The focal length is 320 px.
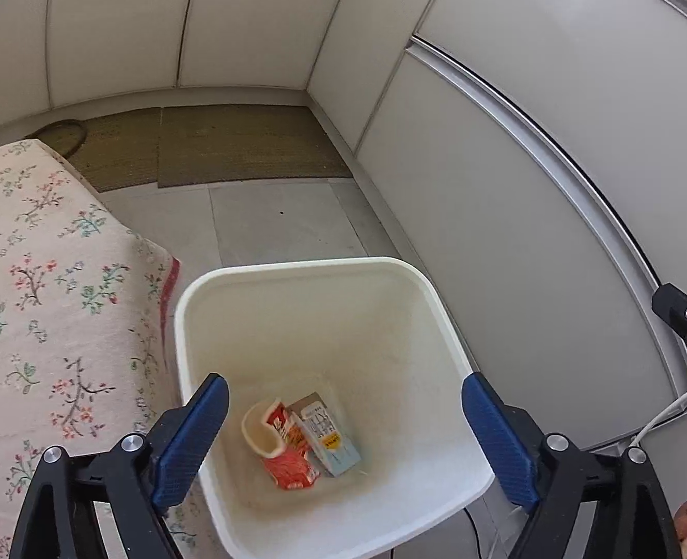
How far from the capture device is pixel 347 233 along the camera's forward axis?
2.298 feet

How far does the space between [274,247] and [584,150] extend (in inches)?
21.53

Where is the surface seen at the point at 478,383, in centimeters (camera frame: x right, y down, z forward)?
(4.3, 3.3, 9.2)

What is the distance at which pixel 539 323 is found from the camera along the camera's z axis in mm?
380

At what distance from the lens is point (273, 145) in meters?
0.800

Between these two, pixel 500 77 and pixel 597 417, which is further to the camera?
pixel 500 77

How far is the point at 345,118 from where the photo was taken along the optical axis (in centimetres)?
73.3

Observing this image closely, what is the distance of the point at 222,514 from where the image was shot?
0.451ft

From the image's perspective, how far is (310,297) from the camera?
11.20 inches

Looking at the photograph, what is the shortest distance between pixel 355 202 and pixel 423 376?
552 mm

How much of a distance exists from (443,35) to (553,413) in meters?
0.639

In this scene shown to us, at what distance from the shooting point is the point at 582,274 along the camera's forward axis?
1.029 ft

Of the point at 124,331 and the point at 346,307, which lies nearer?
the point at 124,331

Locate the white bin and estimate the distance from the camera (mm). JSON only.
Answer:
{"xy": [306, 276], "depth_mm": 267}

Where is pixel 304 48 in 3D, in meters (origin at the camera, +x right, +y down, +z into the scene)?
(-0.117, -0.687, 0.762)

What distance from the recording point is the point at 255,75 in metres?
0.789

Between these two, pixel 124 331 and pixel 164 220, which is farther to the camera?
pixel 164 220

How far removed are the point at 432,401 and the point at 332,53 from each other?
0.883 metres

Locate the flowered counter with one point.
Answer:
(37, 276)
